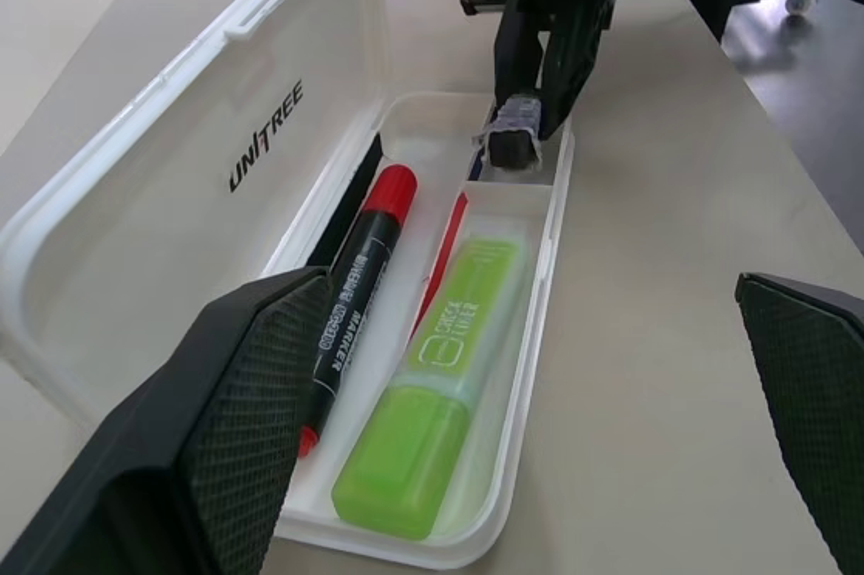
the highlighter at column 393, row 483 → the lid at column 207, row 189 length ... 9.5 cm
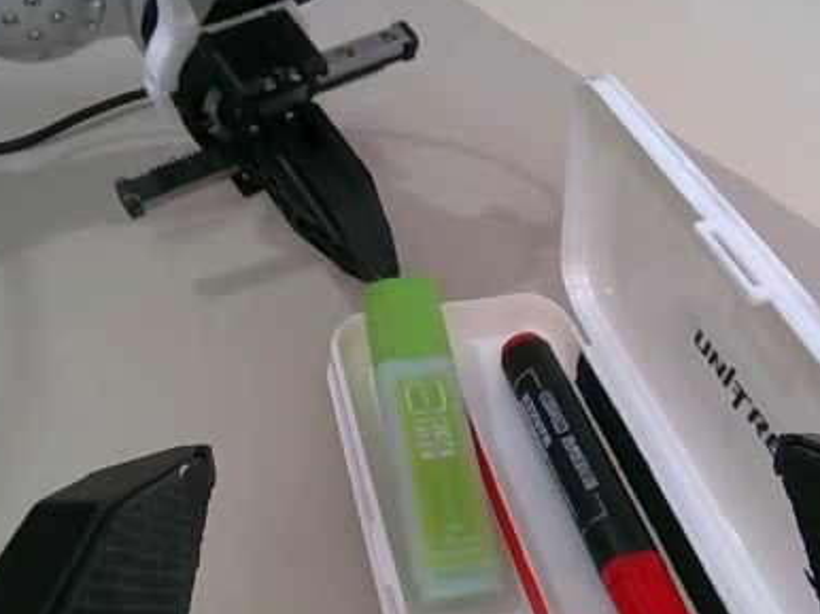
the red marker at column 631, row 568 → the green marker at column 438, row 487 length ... 6.0 cm
